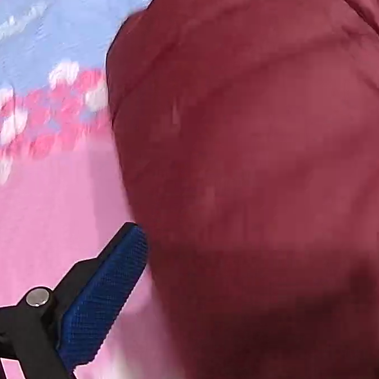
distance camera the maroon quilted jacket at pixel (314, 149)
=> Around 0.139 meters.
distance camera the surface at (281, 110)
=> Around 0.148 meters.
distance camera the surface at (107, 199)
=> Around 0.253 meters.
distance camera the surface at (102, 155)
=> Around 0.278 meters.
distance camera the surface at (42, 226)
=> Around 0.255 meters.
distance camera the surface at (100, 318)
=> Around 0.091 meters.
